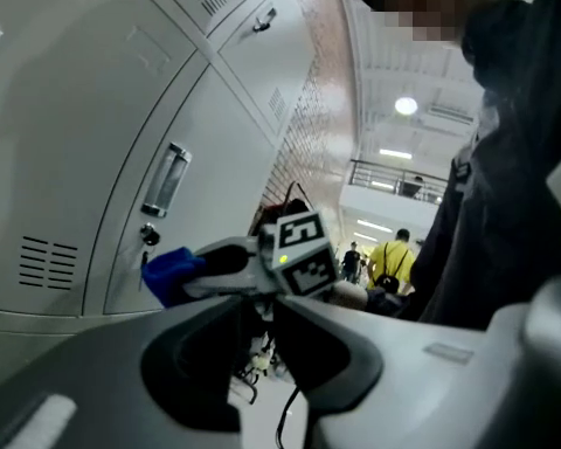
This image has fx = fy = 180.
[request] which one is more distant the spot at pixel (147,219) or the spot at pixel (125,178)
1. the spot at pixel (147,219) 2. the spot at pixel (125,178)
[reply] 1. the spot at pixel (147,219)
[request] which one is more distant the spot at pixel (383,83) or the spot at pixel (411,193)
1. the spot at pixel (383,83) 2. the spot at pixel (411,193)
[reply] 2. the spot at pixel (411,193)
[request] which one is more distant the spot at pixel (401,179) or the spot at pixel (120,75)
1. the spot at pixel (120,75) 2. the spot at pixel (401,179)
[reply] 2. the spot at pixel (401,179)
[request] If you stretched a string from the spot at pixel (147,219) straight to the spot at pixel (383,83), how long would it be?
1. 5160mm 2. 1251mm 3. 616mm 4. 2541mm
[reply] 1. 5160mm
